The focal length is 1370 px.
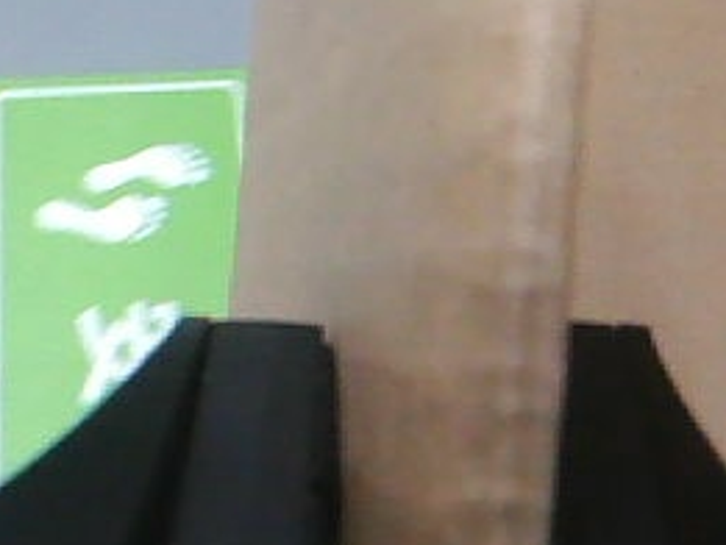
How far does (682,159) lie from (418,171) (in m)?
0.235

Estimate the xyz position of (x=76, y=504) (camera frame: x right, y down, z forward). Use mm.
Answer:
(-18, 14, 89)

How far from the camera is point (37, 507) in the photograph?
8.9 centimetres

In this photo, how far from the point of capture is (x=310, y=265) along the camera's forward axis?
14.2 cm

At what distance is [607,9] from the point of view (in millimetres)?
328

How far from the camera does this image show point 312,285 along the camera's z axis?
13.8cm

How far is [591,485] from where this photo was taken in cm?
9.7

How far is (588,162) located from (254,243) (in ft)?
0.503

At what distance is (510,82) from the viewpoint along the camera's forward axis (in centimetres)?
9.6

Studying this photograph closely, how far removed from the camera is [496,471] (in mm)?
93

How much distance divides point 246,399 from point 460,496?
0.021 m

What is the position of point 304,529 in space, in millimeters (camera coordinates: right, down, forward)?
(-4, 17, 94)

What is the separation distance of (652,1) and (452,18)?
0.234m

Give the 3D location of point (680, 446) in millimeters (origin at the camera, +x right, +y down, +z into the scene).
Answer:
(23, 13, 103)

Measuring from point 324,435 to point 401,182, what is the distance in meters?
0.021

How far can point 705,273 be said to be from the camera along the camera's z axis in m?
0.331

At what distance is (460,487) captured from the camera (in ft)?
0.309
